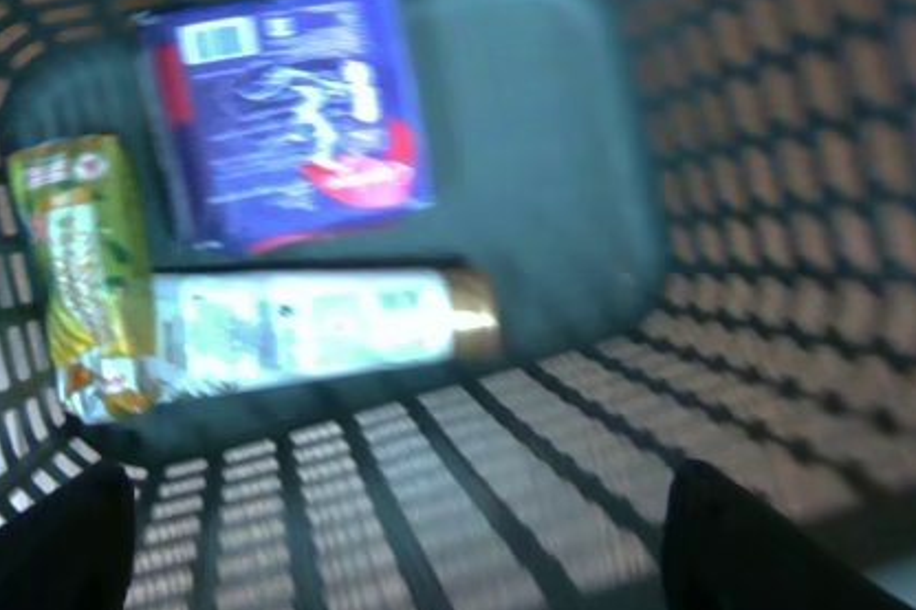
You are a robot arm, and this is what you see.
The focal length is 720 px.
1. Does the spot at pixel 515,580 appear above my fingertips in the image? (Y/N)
N.
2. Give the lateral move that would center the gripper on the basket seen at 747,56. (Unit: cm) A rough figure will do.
Something like 18 cm to the right.
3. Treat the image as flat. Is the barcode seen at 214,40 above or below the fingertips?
The barcode seen at 214,40 appears above the fingertips in the image.
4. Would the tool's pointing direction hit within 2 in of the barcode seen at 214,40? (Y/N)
N
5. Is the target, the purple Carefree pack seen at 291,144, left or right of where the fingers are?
The purple Carefree pack seen at 291,144? left.
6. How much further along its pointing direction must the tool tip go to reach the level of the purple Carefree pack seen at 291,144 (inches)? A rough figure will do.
It's 10 in.
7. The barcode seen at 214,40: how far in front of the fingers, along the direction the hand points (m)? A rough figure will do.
0.28 m from the fingertips.
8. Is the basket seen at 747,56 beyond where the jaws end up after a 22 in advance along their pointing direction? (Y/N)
N
